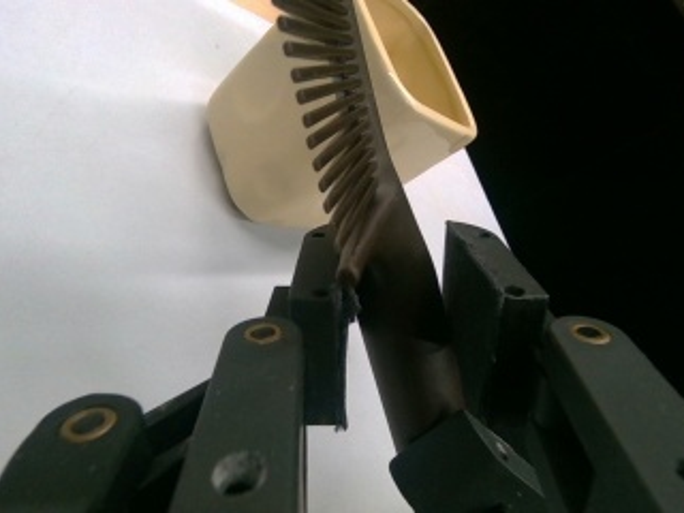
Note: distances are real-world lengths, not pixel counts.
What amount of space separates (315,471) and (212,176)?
15.5cm

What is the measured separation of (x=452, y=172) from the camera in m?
0.511

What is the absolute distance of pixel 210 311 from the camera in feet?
0.686

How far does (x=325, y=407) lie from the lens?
0.083 meters

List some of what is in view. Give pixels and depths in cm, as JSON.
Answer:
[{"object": "comb", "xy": [398, 281], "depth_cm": 9.3}]

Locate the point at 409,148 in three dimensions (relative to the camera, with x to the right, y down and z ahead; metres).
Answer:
(0.030, -0.048, 0.207)

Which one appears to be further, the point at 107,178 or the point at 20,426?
the point at 107,178

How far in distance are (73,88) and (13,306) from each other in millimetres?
105

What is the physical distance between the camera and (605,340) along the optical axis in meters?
0.069

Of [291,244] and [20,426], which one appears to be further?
[291,244]

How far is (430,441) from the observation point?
86 millimetres

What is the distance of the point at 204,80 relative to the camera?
272 millimetres

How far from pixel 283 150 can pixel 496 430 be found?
0.524 ft

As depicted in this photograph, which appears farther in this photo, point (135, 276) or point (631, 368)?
point (135, 276)

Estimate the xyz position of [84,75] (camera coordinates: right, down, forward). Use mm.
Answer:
(-118, -83, 212)

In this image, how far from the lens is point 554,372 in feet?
0.222

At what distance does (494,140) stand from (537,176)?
155 mm

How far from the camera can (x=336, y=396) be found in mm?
83
